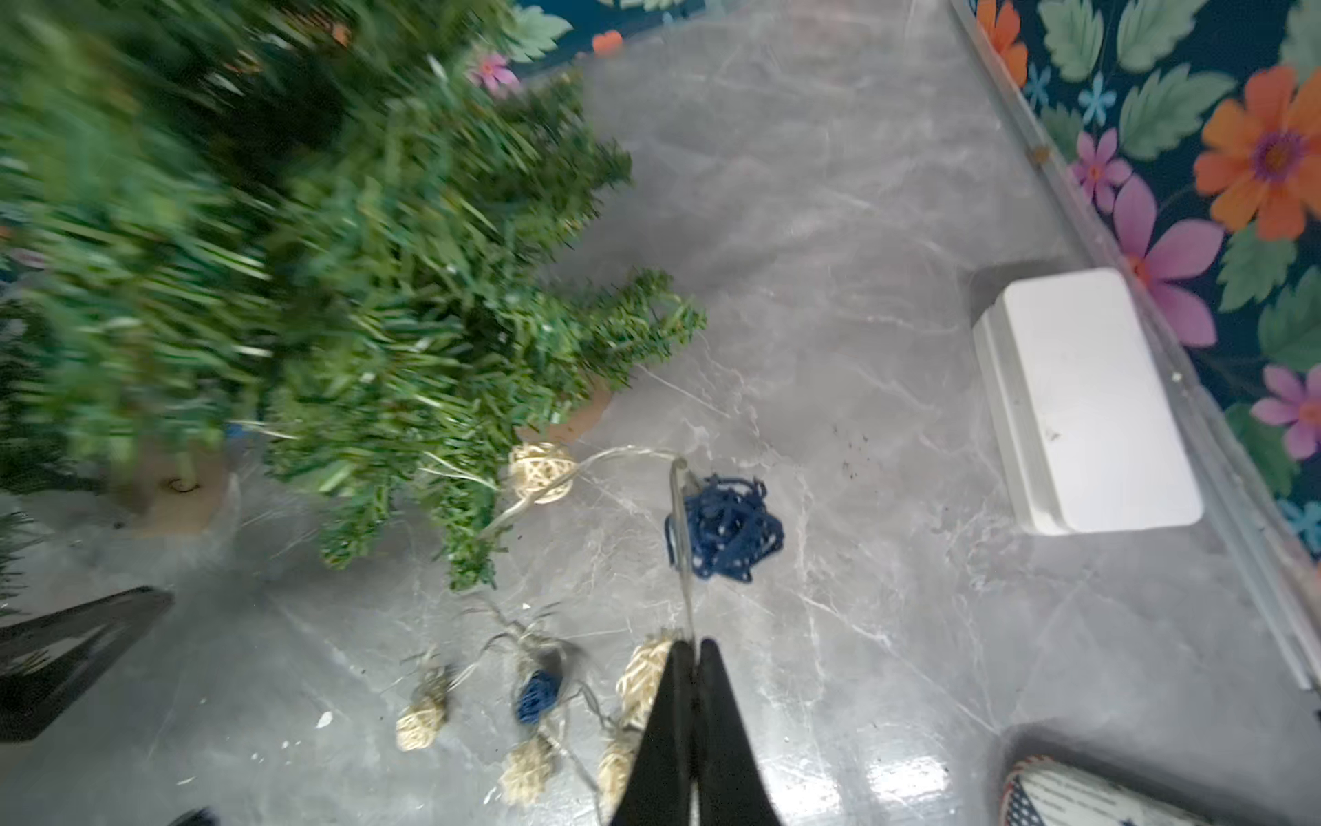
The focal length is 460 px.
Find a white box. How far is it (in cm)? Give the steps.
Pixel: (1098, 471)
Edges: (1054, 276), (1113, 531)
Size in pixels = √((1113 - 1054)² + (531 - 276)²) = 262 px
Real size ≈ 14.1 cm
Depth = focal length × real size / size in pixels = 460 × 14.1 / 262 = 24.8 cm
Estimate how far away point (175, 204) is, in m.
0.122
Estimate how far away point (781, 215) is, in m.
0.393
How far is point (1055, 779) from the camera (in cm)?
25.3
